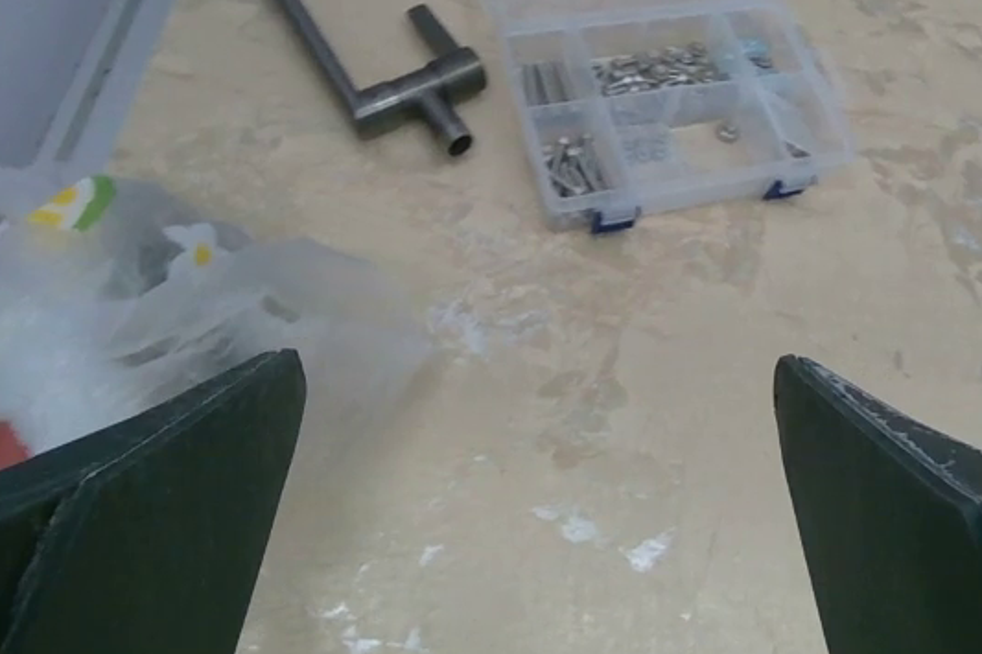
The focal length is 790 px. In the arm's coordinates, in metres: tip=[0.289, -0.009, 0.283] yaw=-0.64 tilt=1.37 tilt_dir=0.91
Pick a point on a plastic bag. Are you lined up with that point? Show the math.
Plastic bag: pixel (100, 328)
Spot straight below the gripper: (482, 573)
Gap right in the picture ≈ -0.162 m
Gap up in the picture ≈ 0.075 m
Picture right, in the arm's axes = (cos(yaw), sin(yaw)) = (cos(-0.64), sin(-0.64)) = (0.802, -0.597)
Picture up, in the arm's axes = (-sin(yaw), cos(yaw)) = (0.597, 0.802)
Move = gap right × picture right + gap up × picture up = -0.162 × (0.802, -0.597) + 0.075 × (0.597, 0.802) = (-0.085, 0.157) m
New position = tip + move = (0.289, -0.009) + (-0.085, 0.157) = (0.204, 0.148) m
Length of the move = √((-0.085)² + 0.157²) = 0.179 m
Lined up (within 0.02 m)? 0.179 ≥ 0.02, so no
